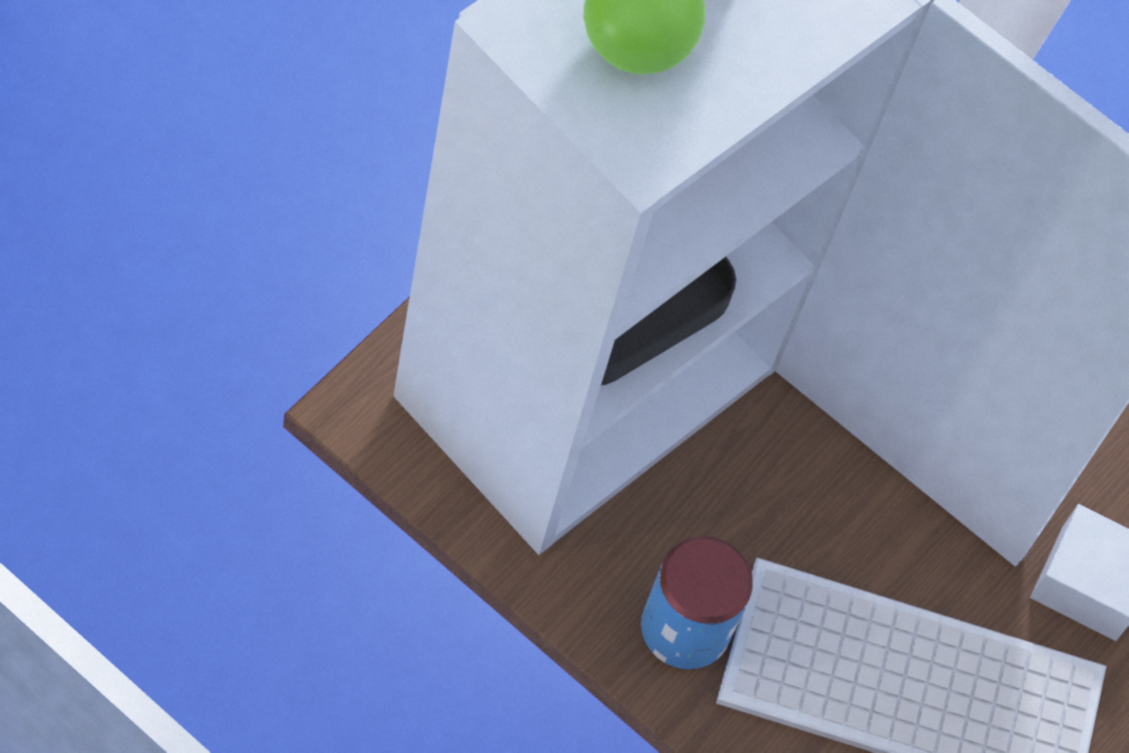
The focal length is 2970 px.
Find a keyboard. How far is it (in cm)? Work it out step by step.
Pixel: (900, 674)
Edge pixels: (736, 630), (1091, 740)
Span in pixels = sqrt((1091 - 736)**2 + (740 - 630)**2) = 372 px
Actual span ~ 30.1 cm
Depth = focal length * actual span / span in pixels = 2970 * 30.1 / 372 = 240.3 cm
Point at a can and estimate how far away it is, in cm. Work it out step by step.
Pixel: (696, 602)
Edge pixels: (654, 583), (737, 622)
Span in pixels = sqrt((737 - 654)**2 + (622 - 583)**2) = 92 px
Actual span ~ 7.2 cm
Depth = focal length * actual span / span in pixels = 2970 * 7.2 / 92 = 232.4 cm
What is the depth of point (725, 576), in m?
2.334
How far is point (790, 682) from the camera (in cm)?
240.1
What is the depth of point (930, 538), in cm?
249.2
